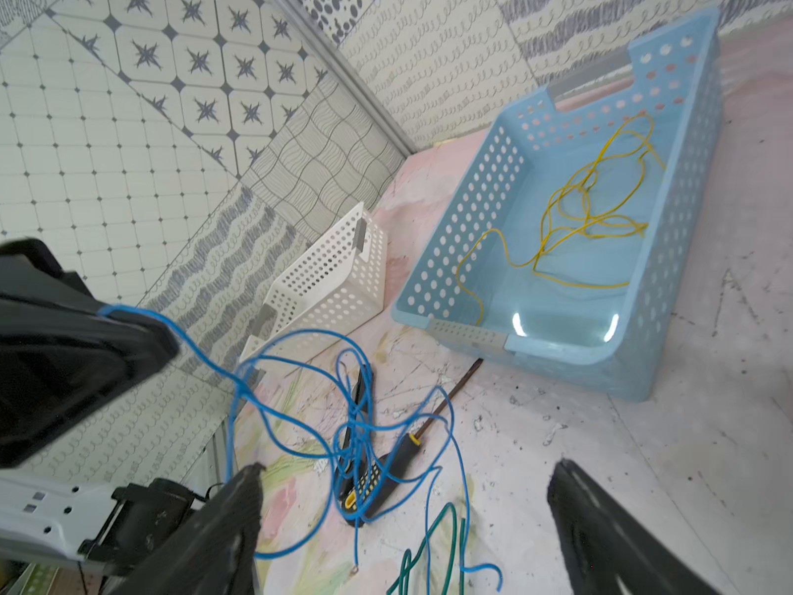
Along the gripper's pointing direction, how far is the fingertip plane from the screwdriver seen at (406,449)? (in cm) Just the number.

15.7

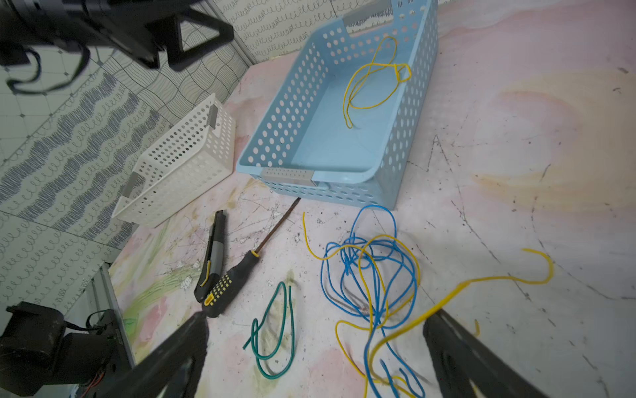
Along the gripper's pointing direction, how far is the fingertip plane from the screwdriver seen at (226,289)? (in cm) Just the number.

14.6

